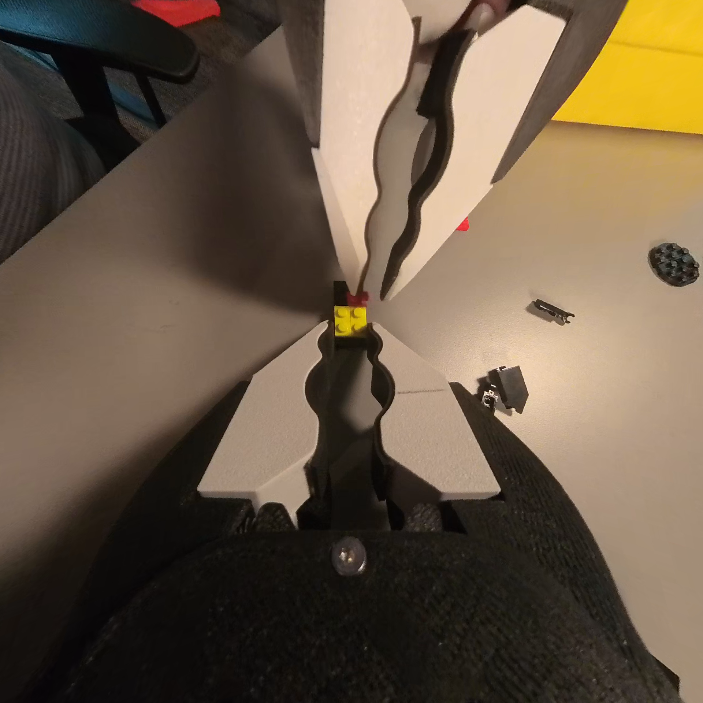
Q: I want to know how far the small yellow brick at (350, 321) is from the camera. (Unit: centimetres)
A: About 14.8 cm from the camera.
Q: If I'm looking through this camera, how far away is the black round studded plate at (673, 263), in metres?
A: Around 0.196 m.
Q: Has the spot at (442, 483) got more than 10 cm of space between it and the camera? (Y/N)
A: N
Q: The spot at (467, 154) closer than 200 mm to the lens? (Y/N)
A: Y
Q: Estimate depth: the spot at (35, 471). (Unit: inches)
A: Estimated at 4.7 in.
